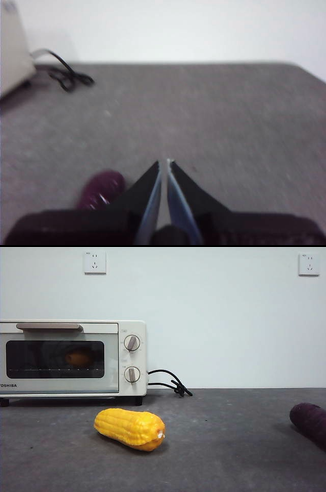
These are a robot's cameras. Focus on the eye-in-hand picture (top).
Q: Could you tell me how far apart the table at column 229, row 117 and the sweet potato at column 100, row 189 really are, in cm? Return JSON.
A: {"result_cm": 29.8}
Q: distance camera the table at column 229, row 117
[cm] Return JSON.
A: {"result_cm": 45.1}
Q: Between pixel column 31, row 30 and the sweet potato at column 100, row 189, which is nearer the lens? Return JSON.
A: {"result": "sweet potato at column 100, row 189"}
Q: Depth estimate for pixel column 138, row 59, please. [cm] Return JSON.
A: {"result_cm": 77.8}
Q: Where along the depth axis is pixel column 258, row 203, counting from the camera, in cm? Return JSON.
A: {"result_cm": 27.2}
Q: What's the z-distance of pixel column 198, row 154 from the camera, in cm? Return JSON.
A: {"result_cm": 35.1}
